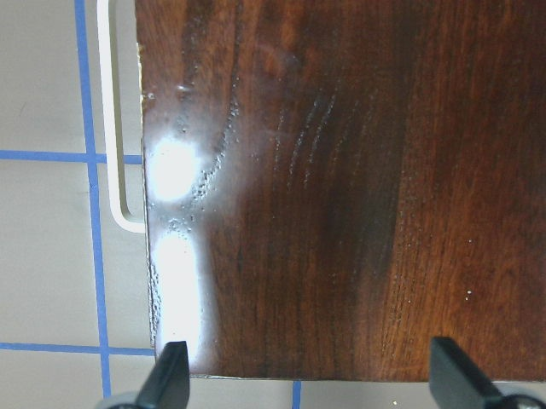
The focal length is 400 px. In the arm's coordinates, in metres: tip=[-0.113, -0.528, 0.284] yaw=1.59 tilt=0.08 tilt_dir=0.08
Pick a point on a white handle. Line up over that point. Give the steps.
White handle: pixel (128, 221)
Where the gripper would land: (296, 275)
Gap right in the picture ~ -0.116 m
Gap up in the picture ~ 0.025 m
Picture right, in the arm's axes = (cos(yaw), sin(yaw)) = (cos(1.59), sin(1.59)) = (-0.019, 1.000)
Picture up, in the arm's axes = (-sin(yaw), cos(yaw)) = (-1.000, -0.019)
Move = gap right * picture right + gap up * picture up = -0.116 * (-0.019, 1.000) + 0.025 * (-1.000, -0.019) = (-0.023, -0.116) m
Target = tip + move = (-0.113, -0.528) + (-0.023, -0.116) = (-0.136, -0.644) m
Length of the move = sqrt((-0.023)**2 + (-0.116)**2) = 0.118 m
Lined up before the move (within 0.02 m)? 0.118 >= 0.02, so no
